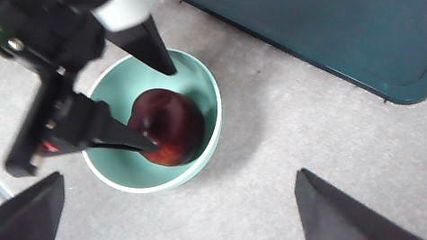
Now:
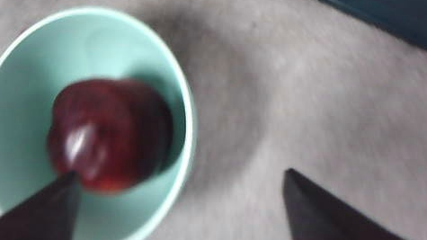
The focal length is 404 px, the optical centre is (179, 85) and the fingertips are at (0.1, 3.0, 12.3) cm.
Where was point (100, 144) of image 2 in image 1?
[164, 123]
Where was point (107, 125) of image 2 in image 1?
[169, 112]
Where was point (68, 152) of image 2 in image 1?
[143, 127]
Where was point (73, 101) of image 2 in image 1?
[147, 98]
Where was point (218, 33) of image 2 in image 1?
[235, 76]
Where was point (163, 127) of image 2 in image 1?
[199, 126]
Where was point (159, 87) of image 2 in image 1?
[197, 104]
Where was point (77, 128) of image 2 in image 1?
[150, 113]
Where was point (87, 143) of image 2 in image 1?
[156, 122]
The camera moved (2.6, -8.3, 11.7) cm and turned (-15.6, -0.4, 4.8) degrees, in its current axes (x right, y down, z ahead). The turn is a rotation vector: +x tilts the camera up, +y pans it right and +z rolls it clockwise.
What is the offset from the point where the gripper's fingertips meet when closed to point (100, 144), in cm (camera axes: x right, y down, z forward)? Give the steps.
Same point in image 1: (164, 123)
Lens distortion: small
Corrected for the turn = (164, 123) rotated by (15.6, 0.4, -4.8) degrees = (165, 13)
Disparity in y = 13 - 144 = -131 px
Pixels from centre = 13 - 85 = -72 px
Depth = (focal length × move down - pixels from centre × move ahead) / disparity = (404 × (-8.3) - (-72) × 11.7) / (-131) = (-3353.2 - (-842.4)) / (-131) = -2510.8 / (-131) = 19.2 cm
Right of the camera = (x - centre x) × depth / focal length = (100 - 179) × 19.2 / 404 = -3.8 cm
Down from the camera = (y - centre y) × depth / focal length = (144 - 85) × 19.2 / 404 = 2.8 cm
From the fingertips = (right, down, depth) - fingertips = (-3.8, 2.8, 19.2) - (0.1, 3.0, 12.3) = (-3.9, -0.2, 6.9) cm
Is that point where the fingertips would close? no
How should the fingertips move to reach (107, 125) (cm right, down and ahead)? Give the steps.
Same point in image 1: (169, 112)
Lens distortion: small
Corrected for the turn = (169, 112) rotated by (15.6, 0.4, -4.8) degrees = (169, 2)
Disparity in y = 2 - 125 = -123 px
Pixels from centre = 2 - 85 = -83 px
Depth = (focal length × move down - pixels from centre × move ahead) / disparity = (404 × (-8.3) - (-83) × 11.7) / (-123) = (-3353.2 - (-971.1)) / (-123) = -2382.1 / (-123) = 19.4 cm
Right of the camera = (x - centre x) × depth / focal length = (107 - 179) × 19.4 / 404 = -3.5 cm
Down from the camera = (y - centre y) × depth / focal length = (125 - 85) × 19.4 / 404 = 1.9 cm
From the fingertips = (right, down, depth) - fingertips = (-3.5, 1.9, 19.4) - (0.1, 3.0, 12.3) = (-3.6, -1.1, 7.1) cm
Is that point where the fingertips would close? no
